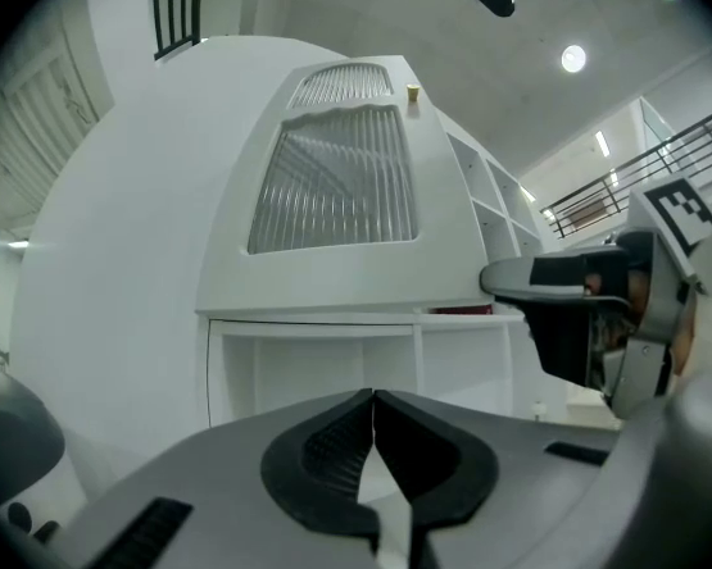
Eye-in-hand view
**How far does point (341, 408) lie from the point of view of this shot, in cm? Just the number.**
8.1

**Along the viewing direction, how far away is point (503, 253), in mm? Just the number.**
507

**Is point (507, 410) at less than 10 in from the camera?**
no

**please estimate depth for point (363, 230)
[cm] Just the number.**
20.4

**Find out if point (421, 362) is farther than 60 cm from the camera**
no

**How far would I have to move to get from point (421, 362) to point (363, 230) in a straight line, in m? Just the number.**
0.210

